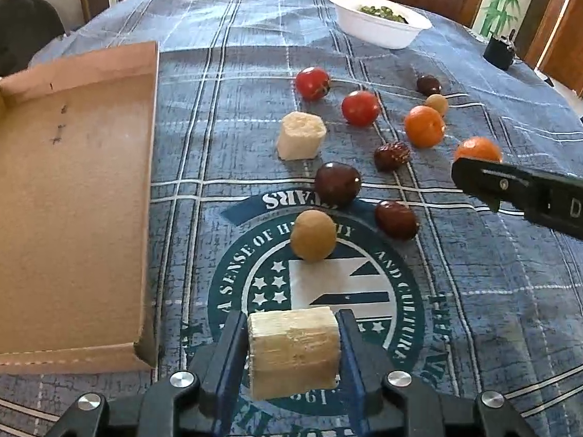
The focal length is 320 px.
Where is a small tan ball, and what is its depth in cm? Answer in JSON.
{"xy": [315, 230], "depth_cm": 16.9}
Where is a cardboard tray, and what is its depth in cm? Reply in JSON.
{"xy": [26, 260], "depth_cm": 15.0}
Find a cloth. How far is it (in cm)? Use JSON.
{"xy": [489, 300], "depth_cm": 17.3}
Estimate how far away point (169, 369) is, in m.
0.137
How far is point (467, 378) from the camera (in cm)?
14.5
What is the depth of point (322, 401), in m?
0.136
